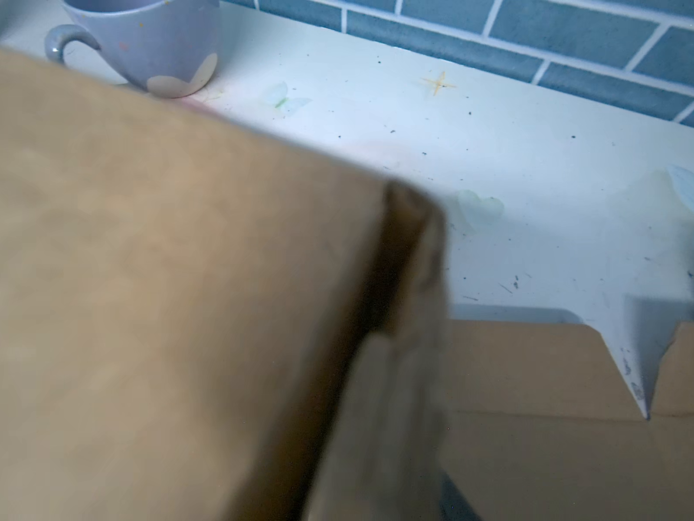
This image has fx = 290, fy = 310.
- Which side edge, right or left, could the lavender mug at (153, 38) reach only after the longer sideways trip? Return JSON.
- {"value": "right"}
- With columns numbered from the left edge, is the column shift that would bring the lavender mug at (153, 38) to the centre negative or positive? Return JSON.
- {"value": "positive"}
